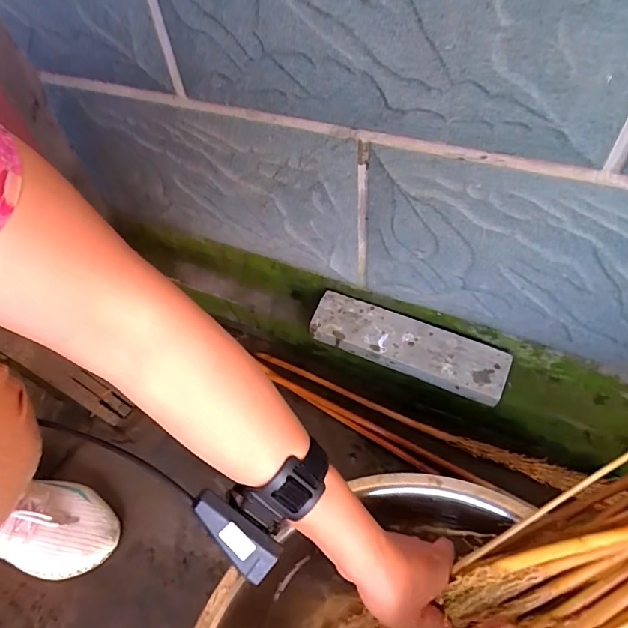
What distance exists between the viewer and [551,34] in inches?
10.83

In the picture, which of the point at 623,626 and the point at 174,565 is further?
the point at 174,565

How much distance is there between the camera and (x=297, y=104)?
1.346 feet

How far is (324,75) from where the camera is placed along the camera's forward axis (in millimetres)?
374

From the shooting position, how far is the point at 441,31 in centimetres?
30.8

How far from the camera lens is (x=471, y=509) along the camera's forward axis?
0.40 meters

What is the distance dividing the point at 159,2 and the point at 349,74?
20.1 cm

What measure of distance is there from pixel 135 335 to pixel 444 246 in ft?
1.03

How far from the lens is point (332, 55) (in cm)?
35.7

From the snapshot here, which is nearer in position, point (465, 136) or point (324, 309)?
point (465, 136)

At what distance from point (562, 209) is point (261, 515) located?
1.101 feet

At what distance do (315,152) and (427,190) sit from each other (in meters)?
0.12

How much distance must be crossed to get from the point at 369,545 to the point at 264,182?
0.38 metres

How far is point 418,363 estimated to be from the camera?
513mm

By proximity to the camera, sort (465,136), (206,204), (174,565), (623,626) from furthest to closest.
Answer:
(206,204) → (174,565) → (465,136) → (623,626)

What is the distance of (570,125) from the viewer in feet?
1.02

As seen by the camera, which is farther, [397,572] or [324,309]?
[324,309]

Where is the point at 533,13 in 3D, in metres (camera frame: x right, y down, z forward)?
(0.139, -0.190, 0.275)

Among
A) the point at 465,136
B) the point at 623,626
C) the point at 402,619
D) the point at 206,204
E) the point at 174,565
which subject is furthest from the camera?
the point at 206,204

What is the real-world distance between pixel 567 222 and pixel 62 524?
602 mm

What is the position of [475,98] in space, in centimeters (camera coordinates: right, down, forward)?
(12.1, -16.2, 32.6)

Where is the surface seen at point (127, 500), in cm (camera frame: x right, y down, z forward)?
(-23.4, 23.5, 54.2)

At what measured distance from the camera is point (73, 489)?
1.729 ft
